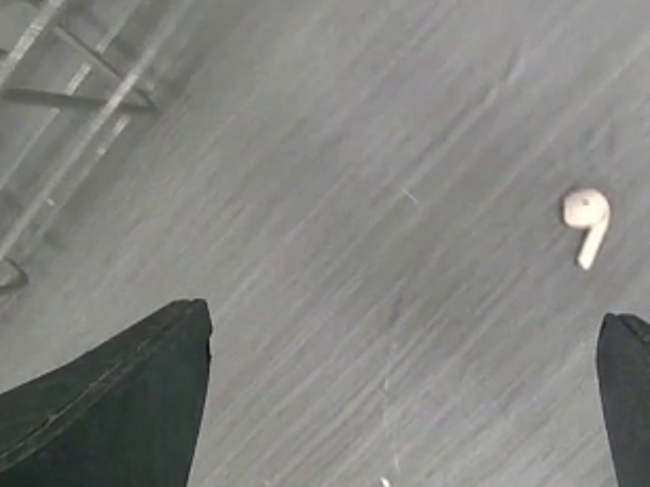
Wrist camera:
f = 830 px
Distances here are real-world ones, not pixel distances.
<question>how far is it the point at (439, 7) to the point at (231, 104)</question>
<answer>9.6 cm</answer>
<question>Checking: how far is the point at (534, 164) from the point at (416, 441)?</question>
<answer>12.8 cm</answer>
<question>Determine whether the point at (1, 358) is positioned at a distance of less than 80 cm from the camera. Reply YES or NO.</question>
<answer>YES</answer>
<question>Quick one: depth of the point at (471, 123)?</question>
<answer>33.4 cm</answer>
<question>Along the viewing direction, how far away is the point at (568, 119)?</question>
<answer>32.4 cm</answer>
